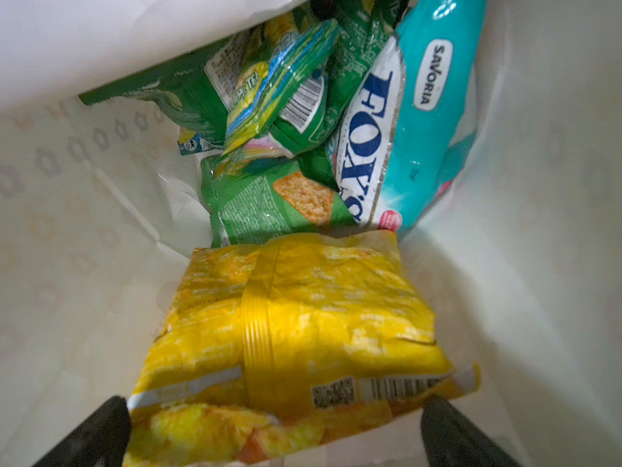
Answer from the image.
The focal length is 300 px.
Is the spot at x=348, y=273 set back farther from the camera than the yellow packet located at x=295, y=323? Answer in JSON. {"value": true}
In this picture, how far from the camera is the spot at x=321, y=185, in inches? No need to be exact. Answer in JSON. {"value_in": 8}
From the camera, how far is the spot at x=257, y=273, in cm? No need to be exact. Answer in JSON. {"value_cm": 14}
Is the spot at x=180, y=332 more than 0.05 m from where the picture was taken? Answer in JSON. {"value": true}
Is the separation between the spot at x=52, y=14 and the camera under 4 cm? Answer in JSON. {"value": false}
